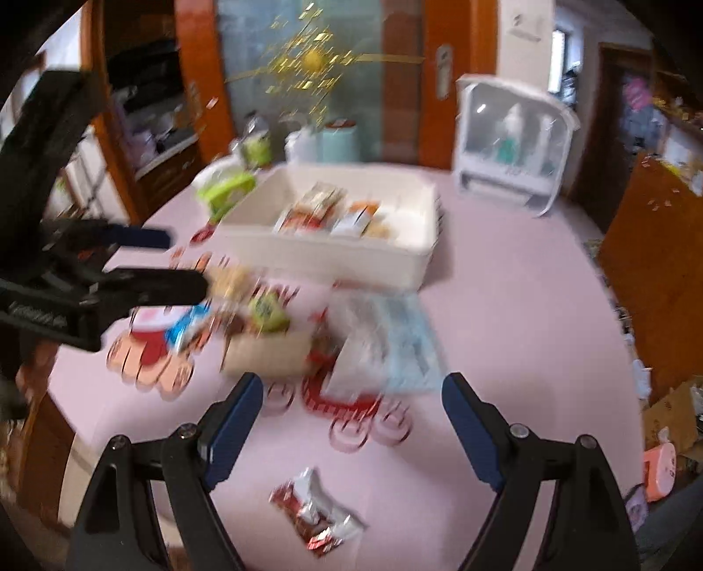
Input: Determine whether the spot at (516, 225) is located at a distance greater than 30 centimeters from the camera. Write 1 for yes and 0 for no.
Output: 1
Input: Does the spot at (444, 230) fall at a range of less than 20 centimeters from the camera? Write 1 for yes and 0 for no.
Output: 0
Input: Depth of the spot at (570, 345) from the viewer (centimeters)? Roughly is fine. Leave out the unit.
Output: 30
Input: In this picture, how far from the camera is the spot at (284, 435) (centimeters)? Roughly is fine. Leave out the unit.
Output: 25
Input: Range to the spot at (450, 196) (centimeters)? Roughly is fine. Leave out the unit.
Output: 57
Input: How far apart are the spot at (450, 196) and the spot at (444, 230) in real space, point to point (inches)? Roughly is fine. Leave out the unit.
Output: 6
